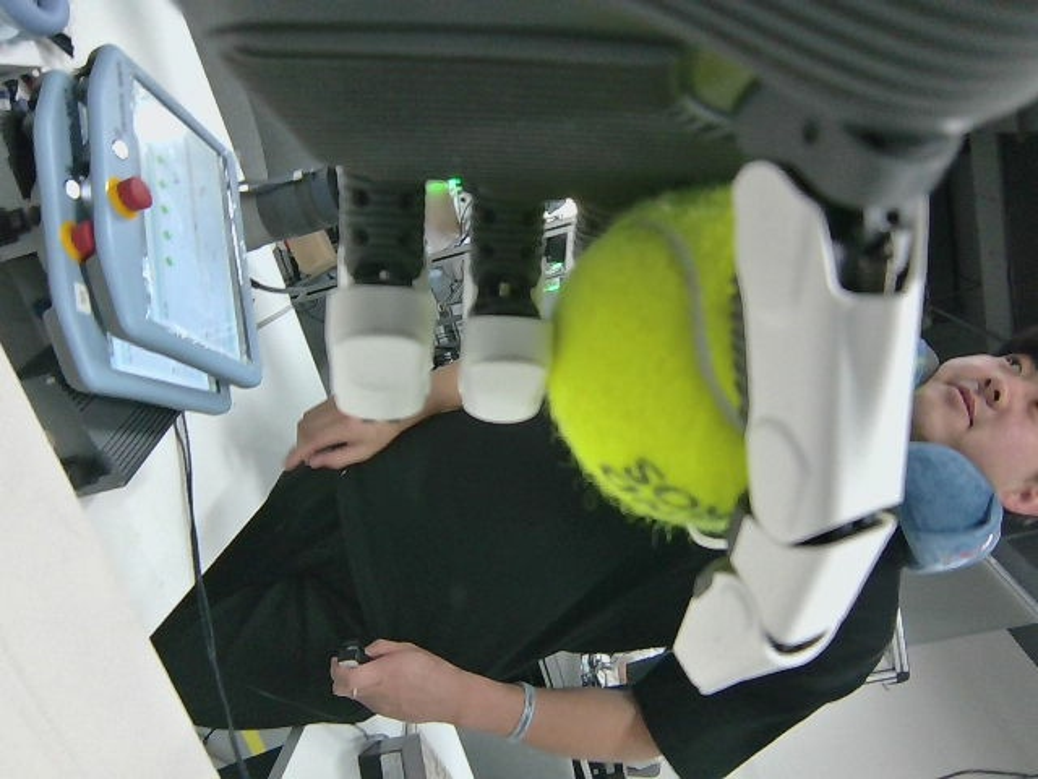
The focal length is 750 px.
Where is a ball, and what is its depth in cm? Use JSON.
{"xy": [646, 377], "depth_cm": 10.9}
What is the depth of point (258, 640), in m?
0.87
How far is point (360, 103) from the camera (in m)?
0.09
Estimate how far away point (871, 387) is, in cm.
7.8
